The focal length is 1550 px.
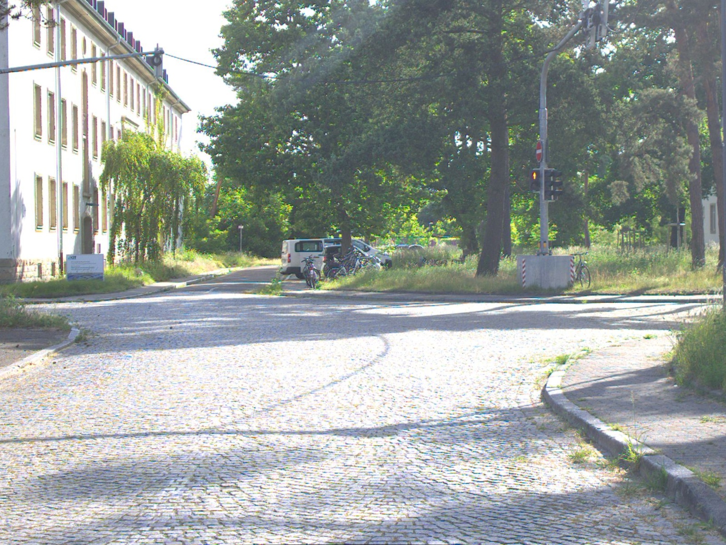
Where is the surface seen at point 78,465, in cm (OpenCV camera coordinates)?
(-196, 132, 1067)

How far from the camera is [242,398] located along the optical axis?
1497 cm

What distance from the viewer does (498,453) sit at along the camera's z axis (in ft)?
37.4

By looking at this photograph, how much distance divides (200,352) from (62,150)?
4182cm

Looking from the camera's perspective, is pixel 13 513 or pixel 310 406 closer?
pixel 13 513

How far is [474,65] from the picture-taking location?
158ft

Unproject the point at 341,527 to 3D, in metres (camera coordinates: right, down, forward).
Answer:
(-0.11, 1.36, 8.35)

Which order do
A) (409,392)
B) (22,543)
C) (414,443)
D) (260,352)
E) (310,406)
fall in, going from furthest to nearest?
(260,352) > (409,392) > (310,406) > (414,443) > (22,543)

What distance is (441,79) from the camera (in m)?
47.7

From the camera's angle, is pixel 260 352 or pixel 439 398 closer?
pixel 439 398

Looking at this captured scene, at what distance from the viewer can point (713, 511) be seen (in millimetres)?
8401

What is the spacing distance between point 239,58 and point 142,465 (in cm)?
5330

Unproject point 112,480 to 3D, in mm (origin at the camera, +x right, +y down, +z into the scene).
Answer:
(-1594, 1318, 9902)

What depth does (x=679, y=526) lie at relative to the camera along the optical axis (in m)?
8.69

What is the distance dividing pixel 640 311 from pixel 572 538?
2594cm

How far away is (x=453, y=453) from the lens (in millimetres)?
11359

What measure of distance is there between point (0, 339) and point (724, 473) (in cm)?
1648

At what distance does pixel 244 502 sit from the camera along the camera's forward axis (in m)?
9.28

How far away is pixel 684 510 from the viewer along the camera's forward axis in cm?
906

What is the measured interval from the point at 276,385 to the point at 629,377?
12.6 feet

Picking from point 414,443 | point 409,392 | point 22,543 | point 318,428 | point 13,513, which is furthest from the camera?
point 409,392

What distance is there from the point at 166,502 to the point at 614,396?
667 centimetres

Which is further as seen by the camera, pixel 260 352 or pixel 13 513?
pixel 260 352
